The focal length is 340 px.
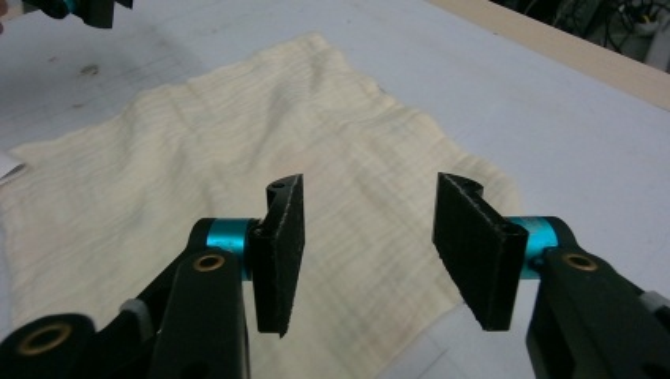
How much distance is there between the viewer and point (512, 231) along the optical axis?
7.2 centimetres

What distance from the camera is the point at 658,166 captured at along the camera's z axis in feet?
0.758

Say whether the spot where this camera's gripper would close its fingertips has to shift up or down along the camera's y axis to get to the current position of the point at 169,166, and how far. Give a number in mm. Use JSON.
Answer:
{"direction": "up", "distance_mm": 23}

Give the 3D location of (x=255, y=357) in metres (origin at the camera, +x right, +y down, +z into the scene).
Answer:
(-0.039, 0.084, 0.170)

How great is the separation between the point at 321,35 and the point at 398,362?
0.309 m

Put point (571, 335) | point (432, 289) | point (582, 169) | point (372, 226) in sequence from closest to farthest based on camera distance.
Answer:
point (571, 335) → point (432, 289) → point (372, 226) → point (582, 169)

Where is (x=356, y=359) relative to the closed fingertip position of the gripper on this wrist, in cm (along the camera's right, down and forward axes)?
(0.2, 7.7, 5.6)

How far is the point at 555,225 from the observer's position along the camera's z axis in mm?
77

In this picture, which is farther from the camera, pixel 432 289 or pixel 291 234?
pixel 432 289

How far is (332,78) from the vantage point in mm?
307

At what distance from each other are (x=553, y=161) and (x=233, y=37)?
31.8 cm

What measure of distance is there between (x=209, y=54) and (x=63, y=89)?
5.29 inches

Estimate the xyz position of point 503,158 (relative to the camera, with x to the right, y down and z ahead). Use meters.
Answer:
(0.119, -0.021, 0.242)

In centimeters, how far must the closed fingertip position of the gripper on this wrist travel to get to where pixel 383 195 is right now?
11.7

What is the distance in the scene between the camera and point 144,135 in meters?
0.272

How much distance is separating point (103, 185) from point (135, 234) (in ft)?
0.181

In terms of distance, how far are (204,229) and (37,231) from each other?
0.708 feet

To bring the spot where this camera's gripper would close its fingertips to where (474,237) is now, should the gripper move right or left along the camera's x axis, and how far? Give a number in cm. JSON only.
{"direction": "right", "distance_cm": 2.5}

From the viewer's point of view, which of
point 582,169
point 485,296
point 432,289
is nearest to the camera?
point 485,296

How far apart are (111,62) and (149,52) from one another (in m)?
0.037

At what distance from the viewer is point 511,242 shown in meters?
0.070

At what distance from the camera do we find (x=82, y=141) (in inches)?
10.68

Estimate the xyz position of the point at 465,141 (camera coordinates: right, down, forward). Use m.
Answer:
(0.096, -0.035, 0.253)

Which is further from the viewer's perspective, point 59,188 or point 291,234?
point 59,188

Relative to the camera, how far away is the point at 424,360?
0.167 meters

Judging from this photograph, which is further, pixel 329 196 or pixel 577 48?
pixel 577 48

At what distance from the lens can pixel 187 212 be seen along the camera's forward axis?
0.225 metres
